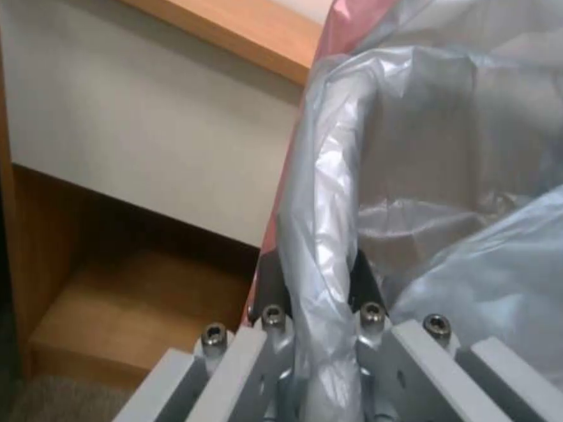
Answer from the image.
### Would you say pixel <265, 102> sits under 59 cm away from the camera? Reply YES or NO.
YES

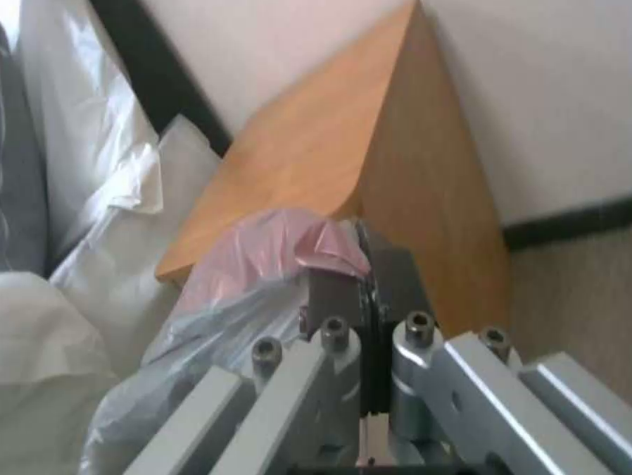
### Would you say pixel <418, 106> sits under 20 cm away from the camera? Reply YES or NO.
NO

